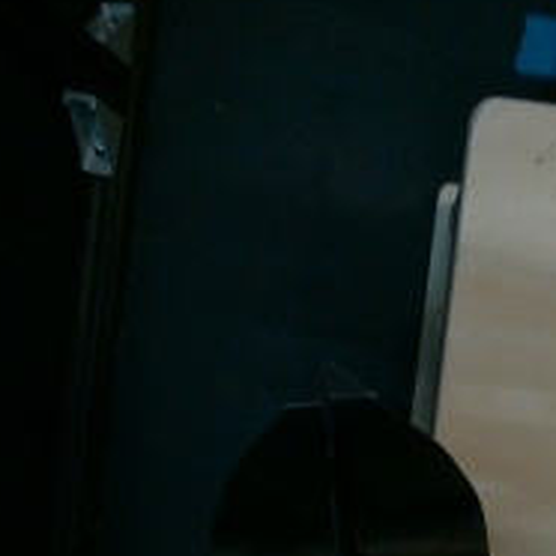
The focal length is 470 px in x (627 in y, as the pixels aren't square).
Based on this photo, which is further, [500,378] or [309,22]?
[309,22]

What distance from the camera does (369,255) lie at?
0.972 ft

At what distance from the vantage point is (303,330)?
30.2cm

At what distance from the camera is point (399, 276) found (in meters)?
0.291

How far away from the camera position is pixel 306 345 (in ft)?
0.988

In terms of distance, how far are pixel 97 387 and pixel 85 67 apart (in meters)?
0.155

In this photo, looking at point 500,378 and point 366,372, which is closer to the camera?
point 500,378

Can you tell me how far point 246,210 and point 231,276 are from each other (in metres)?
0.035

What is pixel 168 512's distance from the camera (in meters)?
0.313

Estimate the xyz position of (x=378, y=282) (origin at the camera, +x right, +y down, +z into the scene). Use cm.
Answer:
(6.4, 0.2, 29.4)

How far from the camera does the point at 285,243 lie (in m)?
0.310

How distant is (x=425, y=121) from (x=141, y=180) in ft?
0.646

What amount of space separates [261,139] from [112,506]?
215 millimetres

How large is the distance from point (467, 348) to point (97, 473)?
10.39 inches

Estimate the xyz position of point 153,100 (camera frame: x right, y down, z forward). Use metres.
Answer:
(-0.088, -0.095, 0.346)

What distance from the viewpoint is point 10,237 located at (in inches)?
11.00

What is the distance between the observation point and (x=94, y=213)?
0.324m

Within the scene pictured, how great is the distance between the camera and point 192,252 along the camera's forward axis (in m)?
0.326

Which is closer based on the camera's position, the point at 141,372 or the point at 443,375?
the point at 443,375

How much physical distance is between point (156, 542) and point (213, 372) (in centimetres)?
9.5

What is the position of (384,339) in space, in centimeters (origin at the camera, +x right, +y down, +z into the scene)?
(6.7, 2.9, 29.0)
